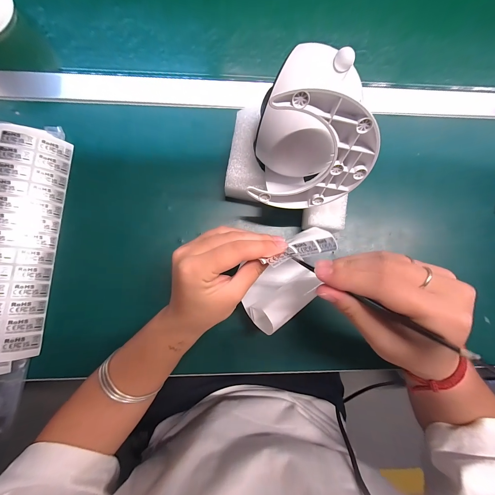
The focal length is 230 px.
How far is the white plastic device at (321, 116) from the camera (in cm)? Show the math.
Opposite edges: (313, 43), (313, 206)
Actual size ≈ 15.6 cm
Apparent size = 206 − 43 = 163 px
Depth = focal length × actual size ÷ apparent size = 230 × 15.6 ÷ 163 = 22.0 cm
